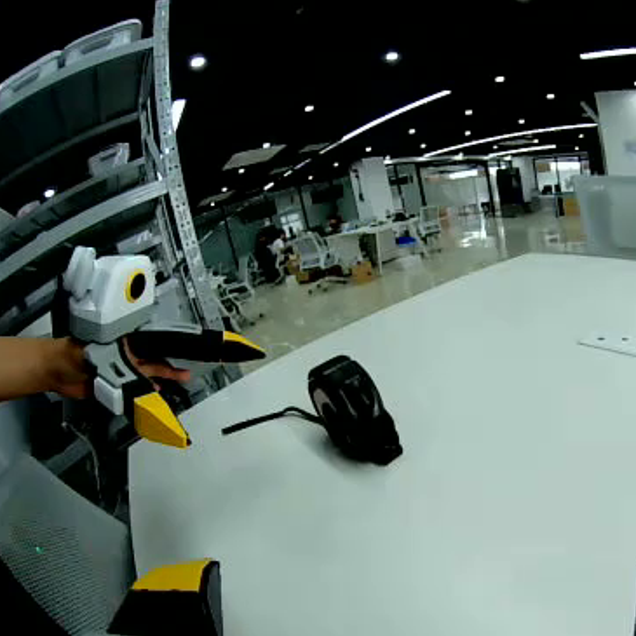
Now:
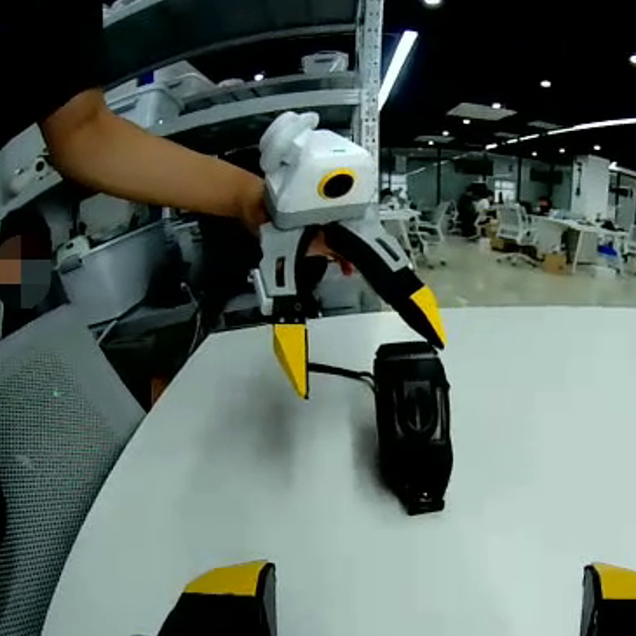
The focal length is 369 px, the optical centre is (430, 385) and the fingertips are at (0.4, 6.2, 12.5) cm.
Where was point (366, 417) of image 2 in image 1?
[315, 433]
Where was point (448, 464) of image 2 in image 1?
[392, 423]
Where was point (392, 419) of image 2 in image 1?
[346, 406]
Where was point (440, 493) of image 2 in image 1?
[397, 442]
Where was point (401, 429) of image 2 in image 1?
[355, 410]
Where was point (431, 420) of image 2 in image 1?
[371, 397]
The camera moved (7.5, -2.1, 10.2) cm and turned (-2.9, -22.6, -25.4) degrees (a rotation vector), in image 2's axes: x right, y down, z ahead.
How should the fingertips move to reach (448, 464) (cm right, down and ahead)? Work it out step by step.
In image 1: (392, 423)
Lens distortion: small
With the camera's turn undone = (392, 423) rotated by (2.9, 22.6, 25.4) degrees = (527, 418)
Parallax in x = 527 − 448 = 79 px
Pixels from centre = 527 − 430 = 97 px
Depth = (focal length × move right − pixels from centre × move ahead) ÷ parallax = (369 × 7.5 − 97 × 10.2) ÷ 79 = (2767.5 − 989.4) ÷ 79 = 1778.1 ÷ 79 = 22.5 cm
Right of the camera = (x − centre x) × depth ÷ focal length = (448 − 430) × 22.5 ÷ 369 = 1.1 cm
Down from the camera = (y − centre y) × depth ÷ focal length = (464 − 385) × 22.5 ÷ 369 = 4.8 cm
From the fingertips = (right, down, depth) − fingertips = (1.1, 4.8, 22.5) − (0.4, 6.2, 12.5) = (0.7, -1.4, 10.0) cm
If I closed now, would that point be between the fingertips? no
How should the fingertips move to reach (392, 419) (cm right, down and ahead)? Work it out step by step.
In image 1: (346, 406)
Lens distortion: small
With the camera's turn undone = (346, 406) rotated by (2.9, 22.6, 25.4) degrees = (492, 382)
Parallax in x = 492 − 392 = 100 px
Pixels from centre = 492 − 430 = 62 px
Depth = (focal length × move right − pixels from centre × move ahead) ÷ parallax = (369 × 7.5 − 62 × 10.2) ÷ 100 = (2767.5 − 632.4) ÷ 100 = 2135.1 ÷ 100 = 21.4 cm
Right of the camera = (x − centre x) × depth ÷ focal length = (392 − 430) × 21.4 ÷ 369 = -2.2 cm
Down from the camera = (y − centre y) × depth ÷ focal length = (419 − 385) × 21.4 ÷ 369 = 2.0 cm
From the fingertips = (right, down, depth) − fingertips = (-2.2, 2.0, 21.4) − (0.4, 6.2, 12.5) = (-2.6, -4.2, 8.9) cm
If I closed now, would that point be between the fingertips? no
